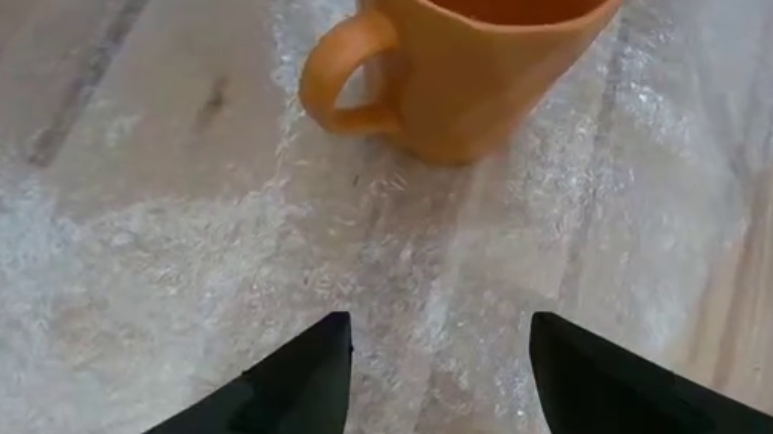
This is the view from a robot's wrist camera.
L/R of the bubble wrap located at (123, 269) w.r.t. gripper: left
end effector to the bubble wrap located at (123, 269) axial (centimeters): 9
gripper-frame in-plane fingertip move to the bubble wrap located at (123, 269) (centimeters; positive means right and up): [-12, -2]
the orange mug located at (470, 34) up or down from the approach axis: up
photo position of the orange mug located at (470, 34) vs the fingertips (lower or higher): higher
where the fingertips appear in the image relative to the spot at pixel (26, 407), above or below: above
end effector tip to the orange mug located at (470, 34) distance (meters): 0.09
